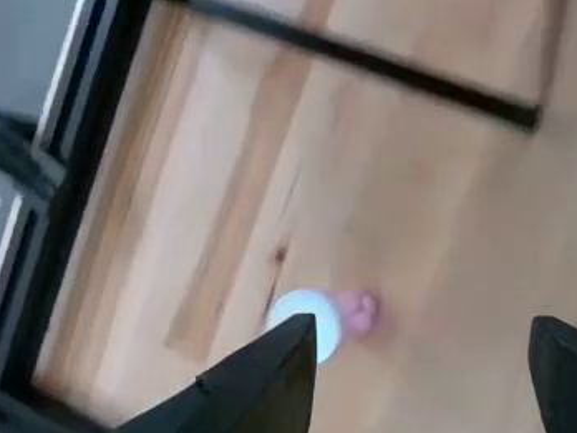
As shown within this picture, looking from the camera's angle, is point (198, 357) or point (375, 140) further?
point (198, 357)

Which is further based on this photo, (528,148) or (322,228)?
(322,228)

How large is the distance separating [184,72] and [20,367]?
6.90 inches

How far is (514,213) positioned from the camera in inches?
8.42

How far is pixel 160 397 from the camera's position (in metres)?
0.279

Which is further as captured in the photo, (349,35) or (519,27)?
(349,35)

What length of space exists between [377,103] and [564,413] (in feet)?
0.589

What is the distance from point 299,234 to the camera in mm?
253

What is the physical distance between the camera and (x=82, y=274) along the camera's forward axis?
302 mm

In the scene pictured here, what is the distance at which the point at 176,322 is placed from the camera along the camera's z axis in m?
0.278

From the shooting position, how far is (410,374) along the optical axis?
0.228 m

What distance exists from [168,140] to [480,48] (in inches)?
6.16

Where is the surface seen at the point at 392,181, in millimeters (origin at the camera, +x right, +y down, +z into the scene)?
(46, -15, 237)

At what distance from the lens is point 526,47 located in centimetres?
21.5

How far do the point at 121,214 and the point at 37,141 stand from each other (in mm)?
54

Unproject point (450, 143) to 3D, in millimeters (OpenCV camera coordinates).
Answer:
(70, -32, 227)

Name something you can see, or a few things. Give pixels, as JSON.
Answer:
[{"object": "pink medicine bottle", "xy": [320, 325]}]

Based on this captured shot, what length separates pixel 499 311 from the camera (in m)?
0.214
